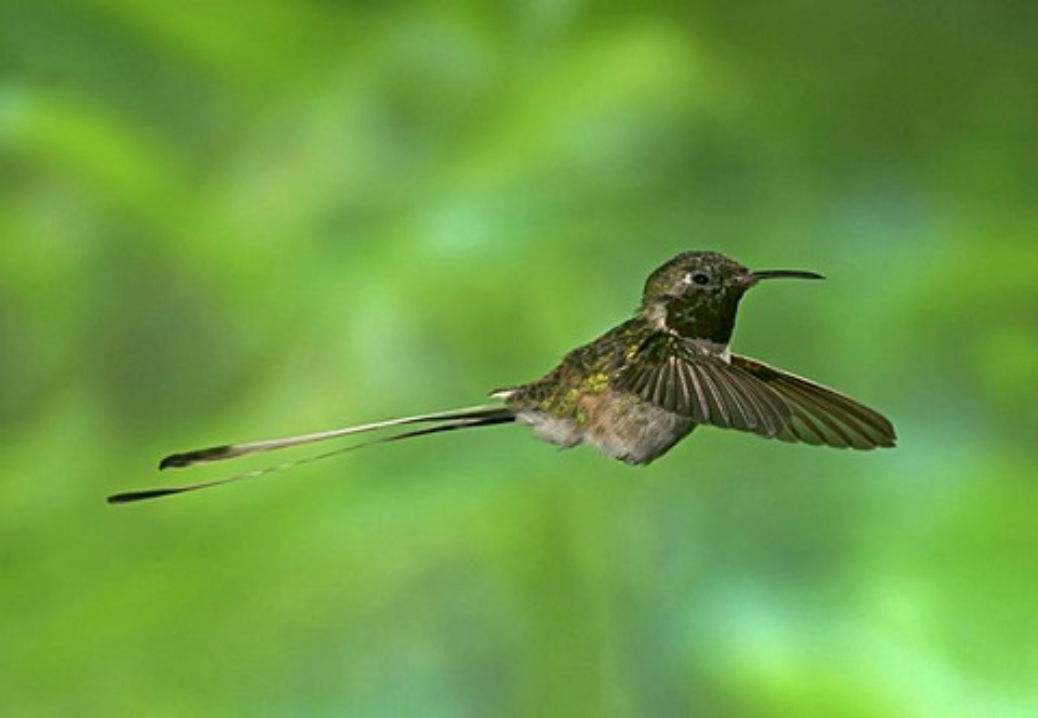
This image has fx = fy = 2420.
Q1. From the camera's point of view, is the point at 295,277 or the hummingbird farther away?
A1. The point at 295,277 is further.

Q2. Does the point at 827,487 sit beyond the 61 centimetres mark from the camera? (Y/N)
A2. N

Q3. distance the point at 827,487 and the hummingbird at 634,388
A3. I'd say 5.4 centimetres.

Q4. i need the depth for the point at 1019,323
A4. It's roughly 43.2 centimetres from the lens.

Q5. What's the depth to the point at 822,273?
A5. Close to 43.8 centimetres.

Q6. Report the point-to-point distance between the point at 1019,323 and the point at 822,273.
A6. Roughly 3.6 centimetres in a straight line.

